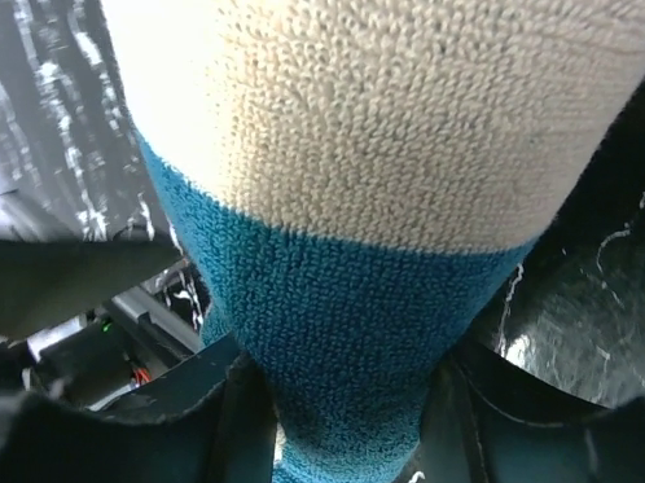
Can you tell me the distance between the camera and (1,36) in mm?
399

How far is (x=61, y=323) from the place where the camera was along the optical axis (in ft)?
0.633

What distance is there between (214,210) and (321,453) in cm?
7.1

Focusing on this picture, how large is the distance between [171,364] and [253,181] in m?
0.358

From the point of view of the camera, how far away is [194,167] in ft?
0.254

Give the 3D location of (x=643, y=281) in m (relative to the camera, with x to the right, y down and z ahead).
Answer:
(0.080, 0.010, 0.122)

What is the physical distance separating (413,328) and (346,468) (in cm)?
5.6

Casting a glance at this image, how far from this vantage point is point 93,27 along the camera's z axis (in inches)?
11.17

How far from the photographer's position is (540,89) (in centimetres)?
6.1

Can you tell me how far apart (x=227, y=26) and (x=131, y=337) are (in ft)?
1.390

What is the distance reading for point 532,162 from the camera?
0.226 ft

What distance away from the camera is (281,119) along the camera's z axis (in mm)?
66

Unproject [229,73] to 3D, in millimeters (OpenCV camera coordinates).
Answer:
(-12, -21, 64)

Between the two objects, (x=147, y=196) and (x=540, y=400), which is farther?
(x=147, y=196)

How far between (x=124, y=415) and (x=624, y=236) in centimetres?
11.6

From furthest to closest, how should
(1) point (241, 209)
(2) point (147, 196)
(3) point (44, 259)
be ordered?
(2) point (147, 196) > (3) point (44, 259) > (1) point (241, 209)

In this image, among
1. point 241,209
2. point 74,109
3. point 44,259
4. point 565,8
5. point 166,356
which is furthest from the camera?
point 166,356

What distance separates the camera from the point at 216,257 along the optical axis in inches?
3.46

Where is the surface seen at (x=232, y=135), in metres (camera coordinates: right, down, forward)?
(-0.012, -0.014, 0.070)

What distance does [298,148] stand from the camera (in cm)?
6.8

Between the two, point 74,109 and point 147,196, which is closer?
point 147,196
